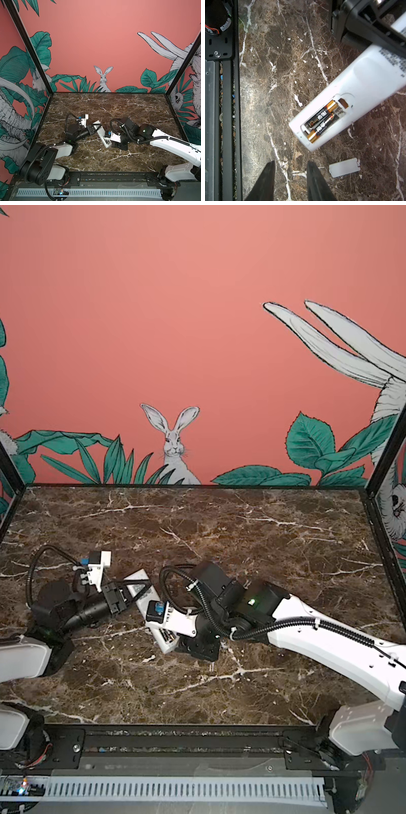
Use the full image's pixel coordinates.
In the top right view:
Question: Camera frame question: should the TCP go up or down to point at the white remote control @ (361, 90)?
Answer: Shift up, then it points at the white remote control @ (361, 90).

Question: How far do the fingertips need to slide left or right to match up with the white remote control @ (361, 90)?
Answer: 7.5cm right or so.

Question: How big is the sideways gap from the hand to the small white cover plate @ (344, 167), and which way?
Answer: Around 11.7cm right.

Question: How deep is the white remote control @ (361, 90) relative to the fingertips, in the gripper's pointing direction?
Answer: Roughly 4.7cm ahead of the tips.

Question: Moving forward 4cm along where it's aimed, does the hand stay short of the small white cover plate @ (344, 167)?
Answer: Yes.

